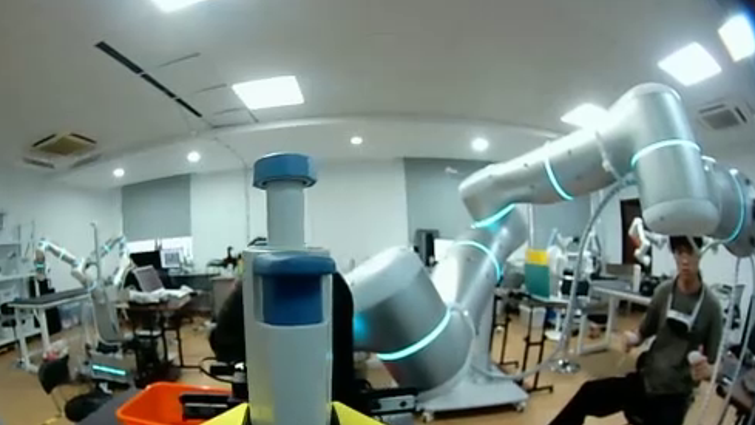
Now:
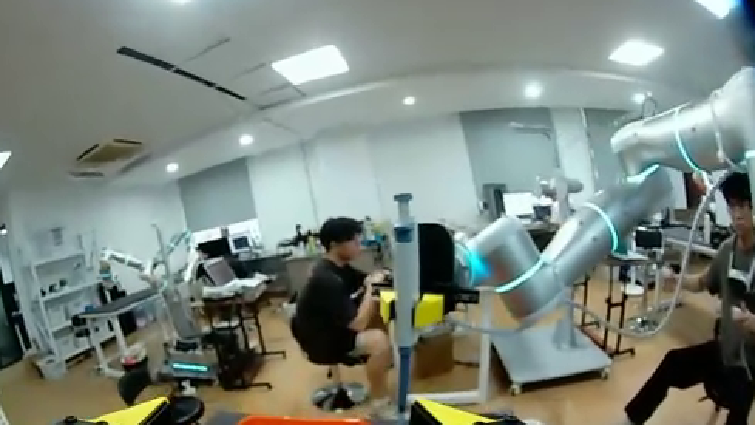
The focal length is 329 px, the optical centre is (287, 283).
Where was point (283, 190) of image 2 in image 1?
[220, 212]
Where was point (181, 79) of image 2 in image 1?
[146, 85]
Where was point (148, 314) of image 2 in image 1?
[74, 317]
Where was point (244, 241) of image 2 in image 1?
[176, 257]
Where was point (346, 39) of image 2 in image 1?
[309, 72]
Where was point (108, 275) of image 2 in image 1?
[42, 267]
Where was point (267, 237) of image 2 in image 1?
[199, 256]
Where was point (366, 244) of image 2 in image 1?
hidden
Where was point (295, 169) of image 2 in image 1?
[236, 192]
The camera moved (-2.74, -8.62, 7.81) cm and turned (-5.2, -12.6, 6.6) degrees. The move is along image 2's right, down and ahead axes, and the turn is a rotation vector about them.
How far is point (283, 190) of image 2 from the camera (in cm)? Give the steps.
Match in image 1: (220, 212)
Lens distortion: small
Without the rotation = (220, 212) rotated by (5.2, 12.6, -6.6) degrees = (283, 186)
Shift in y = 186 - 190 = -4 px, too small to triangulate
Depth ~ 547.3 cm
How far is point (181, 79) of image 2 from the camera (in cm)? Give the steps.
Match in image 1: (146, 85)
Lens distortion: too large to triangulate
Depth ~ 231.8 cm
